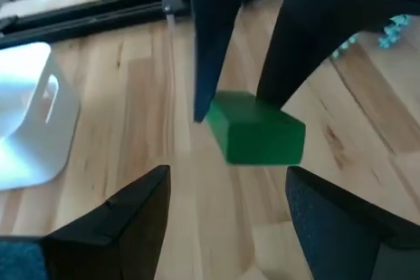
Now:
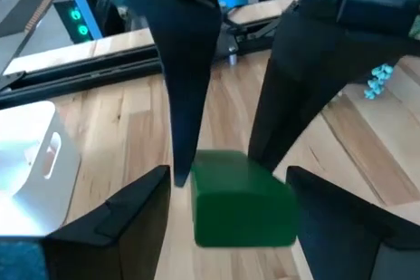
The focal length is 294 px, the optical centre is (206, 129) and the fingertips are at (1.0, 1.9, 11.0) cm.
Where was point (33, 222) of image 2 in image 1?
[32, 166]
